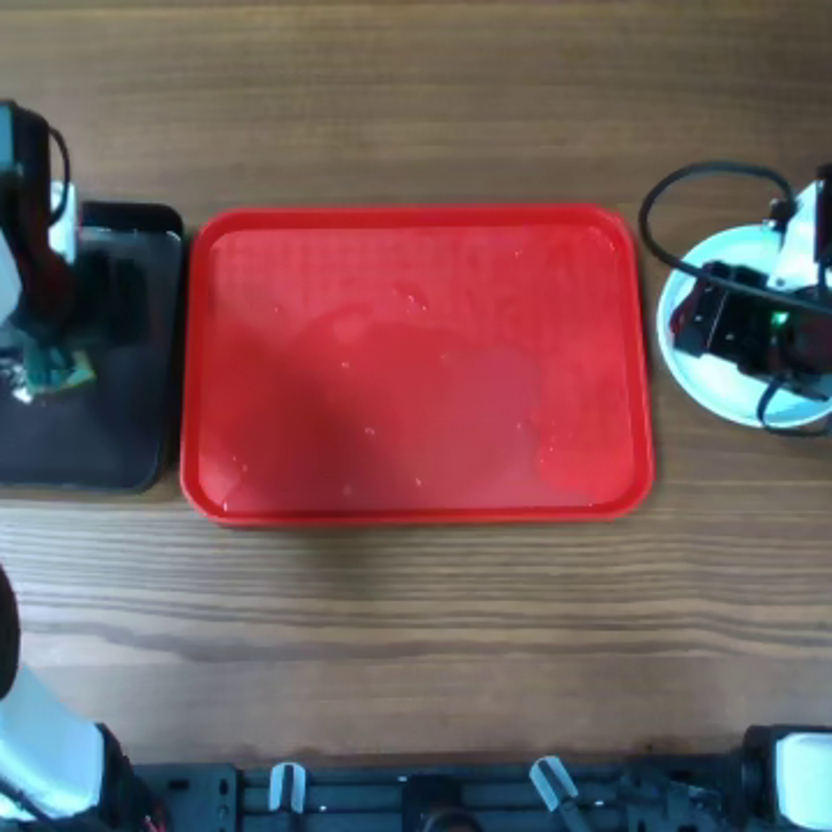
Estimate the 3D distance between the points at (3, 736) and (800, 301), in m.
0.535
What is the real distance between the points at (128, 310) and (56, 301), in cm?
8.1
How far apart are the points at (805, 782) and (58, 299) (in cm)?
57.2
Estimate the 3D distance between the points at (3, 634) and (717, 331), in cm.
48.4
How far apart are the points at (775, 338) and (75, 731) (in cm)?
51.1
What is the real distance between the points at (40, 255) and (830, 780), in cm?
55.7
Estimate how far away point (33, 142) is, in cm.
68.8
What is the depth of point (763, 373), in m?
0.721
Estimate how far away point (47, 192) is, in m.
0.694
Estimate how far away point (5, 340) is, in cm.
76.2
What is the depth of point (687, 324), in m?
0.736
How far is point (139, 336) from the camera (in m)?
0.790
